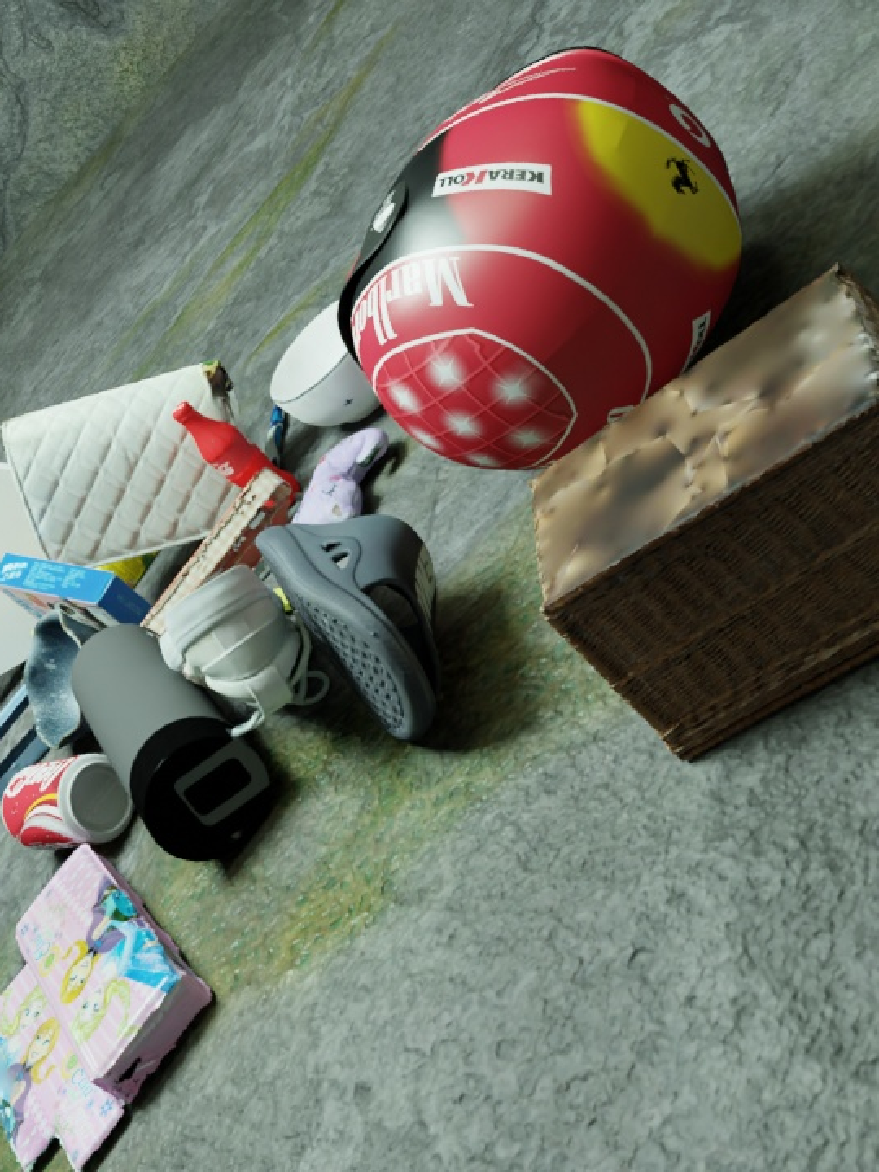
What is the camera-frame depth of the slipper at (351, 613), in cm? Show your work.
Edge pixels: (287, 523), (424, 735)
Actual size parallel to the image plane ≈ 15.4 cm
Size in the image = √((424 - 287)² + (735 - 523)²) = 252 px
Focal length ≈ 1490 px
Depth = focal length · actual size / size in the image = 1490 · 15.4 / 252 = 91.1 cm
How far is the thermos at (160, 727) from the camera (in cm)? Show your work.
Edge pixels: (77, 654), (247, 841)
Actual size parallel to the image plane ≈ 17.3 cm
Size in the image = √((247 - 77)² + (841 - 654)²) = 253 px
Depth = focal length · actual size / size in the image = 1490 · 17.3 / 253 = 101.9 cm
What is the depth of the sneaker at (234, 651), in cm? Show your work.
Edge pixels: (225, 570), (312, 705)
Actual size parallel to the image plane ≈ 10.3 cm
Size in the image = √((312 - 225)² + (705 - 570)²) = 161 px
Depth = focal length · actual size / size in the image = 1490 · 10.3 / 161 = 95.3 cm
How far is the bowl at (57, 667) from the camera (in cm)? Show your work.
Edge pixels: (68, 612), (48, 746)
Actual size parallel to the image plane ≈ 11.0 cm
Size in the image = √((68 - 48)² + (746 - 612)²) = 135 px
Depth = focal length · actual size / size in the image = 1490 · 11.0 / 135 = 121.4 cm
